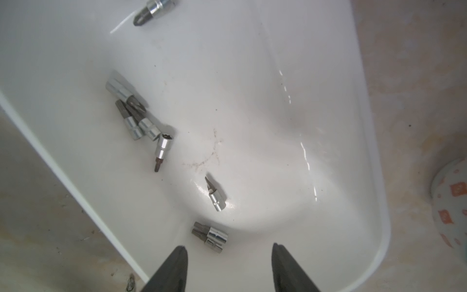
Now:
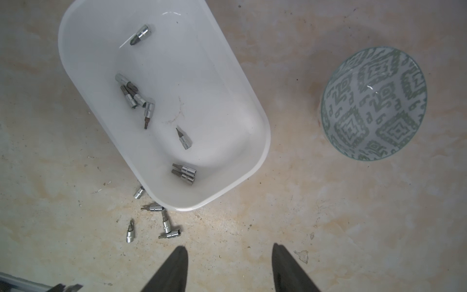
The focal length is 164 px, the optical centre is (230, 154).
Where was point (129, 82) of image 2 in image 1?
[131, 97]
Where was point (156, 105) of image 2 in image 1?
[175, 138]
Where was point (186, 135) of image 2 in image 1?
[220, 188]
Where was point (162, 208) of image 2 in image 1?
hidden
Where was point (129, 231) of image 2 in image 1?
[129, 291]
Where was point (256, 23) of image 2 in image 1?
[375, 16]
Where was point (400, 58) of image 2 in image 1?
out of view
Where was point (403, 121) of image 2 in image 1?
out of view
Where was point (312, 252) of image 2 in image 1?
out of view
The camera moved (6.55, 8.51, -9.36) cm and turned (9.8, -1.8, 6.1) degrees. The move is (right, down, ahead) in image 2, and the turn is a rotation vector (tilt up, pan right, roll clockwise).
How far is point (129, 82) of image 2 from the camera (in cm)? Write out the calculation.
Match in image 1: (131, 97)
Lens distortion: small, but non-square pixels can throw off triangulation
Depth ≈ 24.2 cm
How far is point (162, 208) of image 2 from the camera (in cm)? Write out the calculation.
Match in image 1: hidden, so can't triangulate
Depth ≈ 26.2 cm
